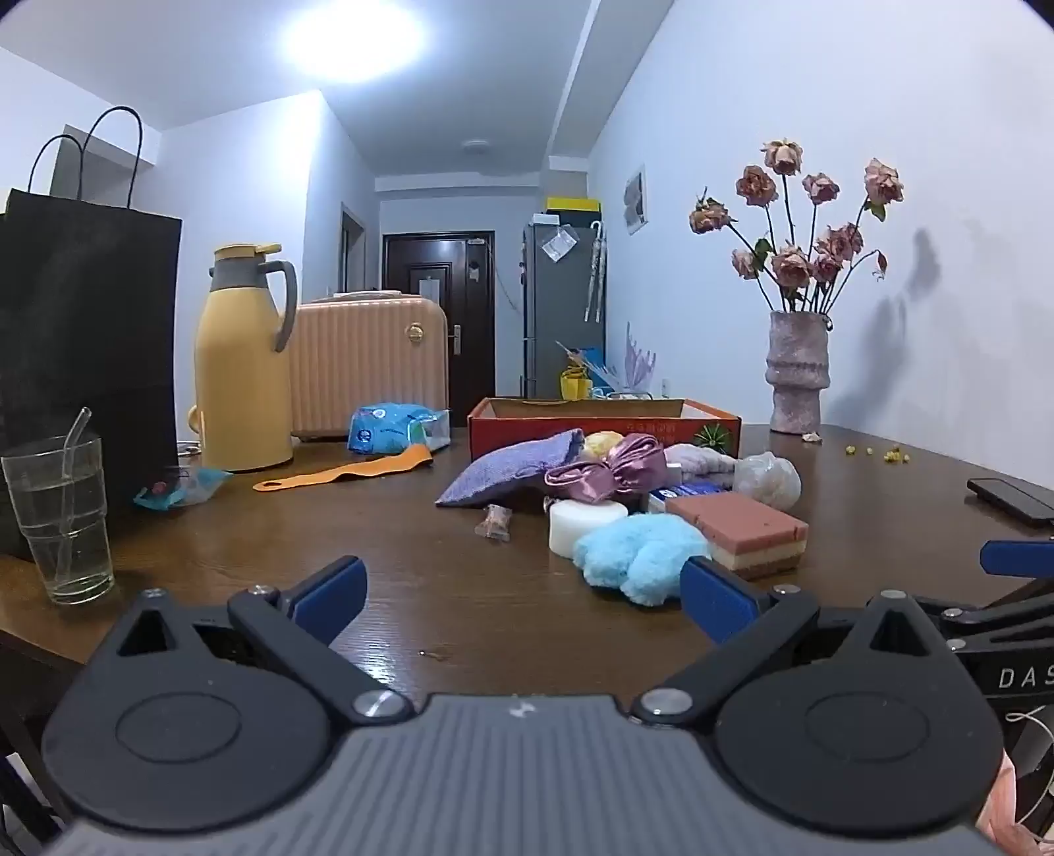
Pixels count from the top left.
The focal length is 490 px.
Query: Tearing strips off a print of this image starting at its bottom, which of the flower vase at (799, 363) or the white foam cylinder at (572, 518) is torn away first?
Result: the white foam cylinder
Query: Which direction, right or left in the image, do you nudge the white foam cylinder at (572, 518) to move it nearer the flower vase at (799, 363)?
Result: right
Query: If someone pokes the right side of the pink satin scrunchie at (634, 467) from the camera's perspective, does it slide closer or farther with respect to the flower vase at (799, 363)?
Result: farther
